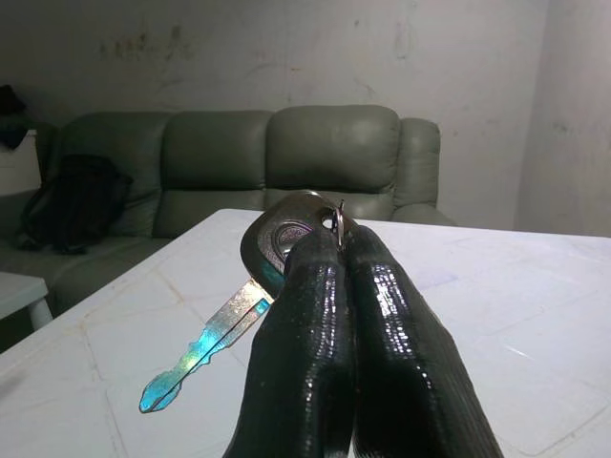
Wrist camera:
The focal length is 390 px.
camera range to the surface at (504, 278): 543 millimetres.
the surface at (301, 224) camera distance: 111 millimetres.
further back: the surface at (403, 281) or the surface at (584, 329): The surface at (584, 329).
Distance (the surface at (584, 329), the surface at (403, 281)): 460 millimetres.
